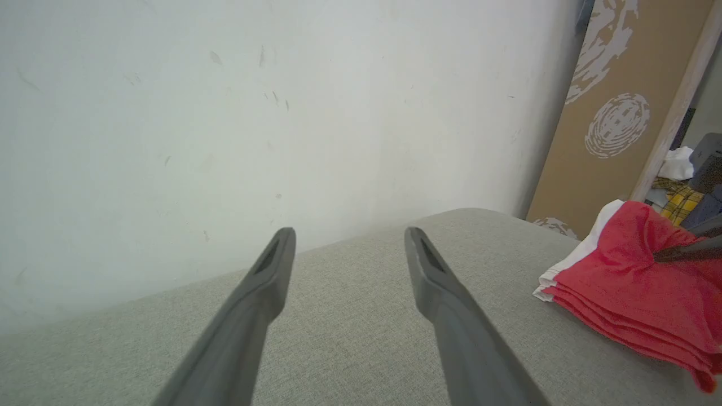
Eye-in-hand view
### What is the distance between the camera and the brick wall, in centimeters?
not in frame

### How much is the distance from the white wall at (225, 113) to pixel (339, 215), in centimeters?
29.1

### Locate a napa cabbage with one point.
no napa cabbage in this image

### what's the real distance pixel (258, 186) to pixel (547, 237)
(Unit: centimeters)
51.7

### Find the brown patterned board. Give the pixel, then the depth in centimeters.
(615, 113), 69.3 cm

